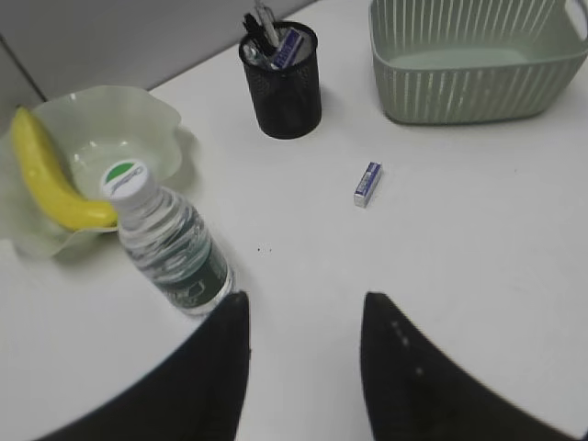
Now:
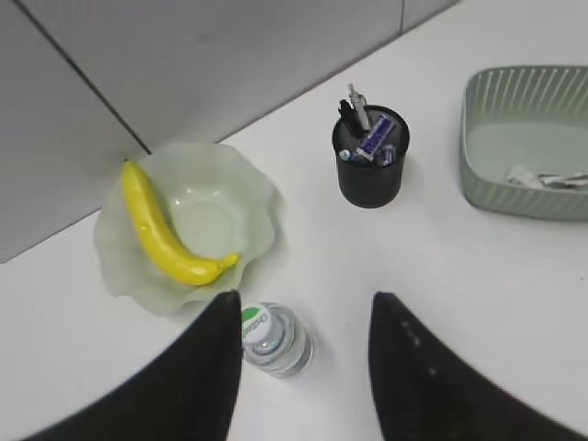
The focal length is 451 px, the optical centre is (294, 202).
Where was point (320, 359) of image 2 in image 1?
[241, 290]
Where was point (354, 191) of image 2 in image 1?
[271, 118]
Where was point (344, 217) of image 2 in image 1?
[264, 152]
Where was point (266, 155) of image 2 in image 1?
[181, 107]
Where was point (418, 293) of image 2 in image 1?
[347, 211]
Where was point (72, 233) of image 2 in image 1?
out of view
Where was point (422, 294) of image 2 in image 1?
[351, 211]
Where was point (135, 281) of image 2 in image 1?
[20, 227]
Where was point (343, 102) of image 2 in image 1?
[248, 16]
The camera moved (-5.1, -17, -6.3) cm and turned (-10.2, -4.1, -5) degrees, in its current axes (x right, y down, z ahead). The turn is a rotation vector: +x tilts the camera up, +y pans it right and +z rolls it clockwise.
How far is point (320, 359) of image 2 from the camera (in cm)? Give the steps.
Match in image 1: (241, 290)
Lens distortion: small
Corrected for the turn = (241, 290) rotated by (10.2, 4.1, 5) degrees = (270, 205)
Disparity in y = 205 − 359 = -154 px
Pixels from centre = 205 − 202 = 3 px
Depth = (focal length × move down − pixels from centre × move ahead) ÷ disparity = (451 × (-17) − 3 × (-6.3)) ÷ (-154) = (-7667 − (-18.9)) ÷ (-154) = -7648.1 ÷ (-154) = 49.7 cm
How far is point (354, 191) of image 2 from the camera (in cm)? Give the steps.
Match in image 1: (271, 118)
Lens distortion: small
Corrected for the turn = (271, 118) rotated by (10.2, 4.1, 5) degrees = (314, 31)
Disparity in y = 31 − 191 = -160 px
Pixels from centre = 31 − 202 = -171 px
Depth = (focal length × move down − pixels from centre × move ahead) ÷ disparity = (451 × (-17) − (-171) × (-6.3)) ÷ (-160) = (-7667 − 1077.3) ÷ (-160) = -8744.3 ÷ (-160) = 54.7 cm
